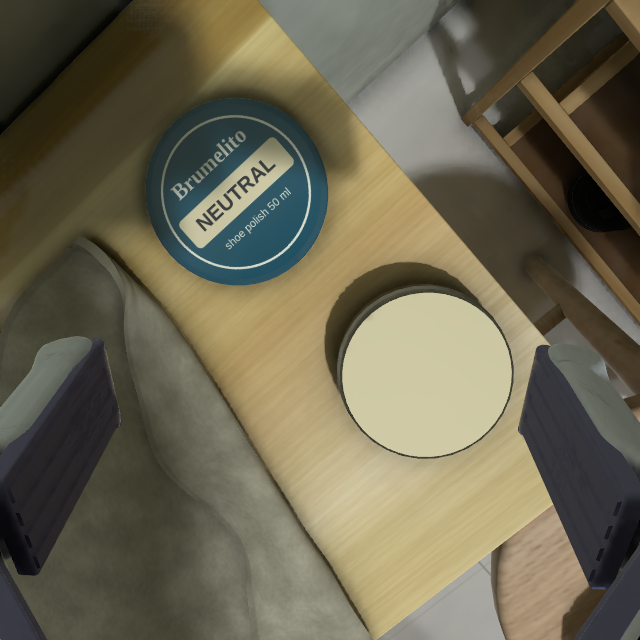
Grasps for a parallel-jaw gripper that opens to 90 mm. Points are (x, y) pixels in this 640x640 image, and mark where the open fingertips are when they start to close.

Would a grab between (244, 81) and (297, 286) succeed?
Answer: Yes

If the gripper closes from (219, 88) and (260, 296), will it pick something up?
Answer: Yes

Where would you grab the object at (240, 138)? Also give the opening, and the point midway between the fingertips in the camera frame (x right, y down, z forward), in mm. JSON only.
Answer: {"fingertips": [[199, 289], [280, 95]], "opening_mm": 90, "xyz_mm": [-35, -54, 250]}

